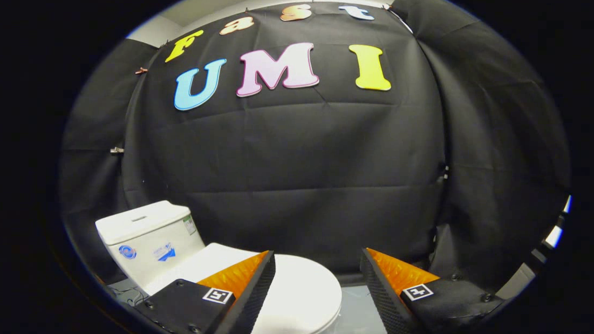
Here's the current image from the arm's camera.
From where the picture was taken, the spot at (326, 142) is about 672 millimetres away.
From where the picture was taken, the spot at (398, 104) is about 625 millimetres away.
The segment joining the spot at (398, 104) and the spot at (398, 206) has a length of 510 millimetres.
